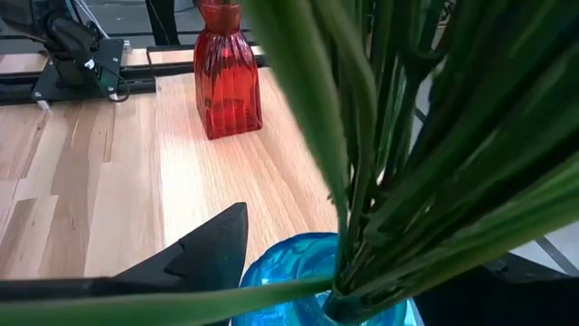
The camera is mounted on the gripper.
Report fingertip-to-red vase near (223, 60) range.
1) 1.5 inches
2) 6.4 inches
3) 3.1 inches
Answer: 2)
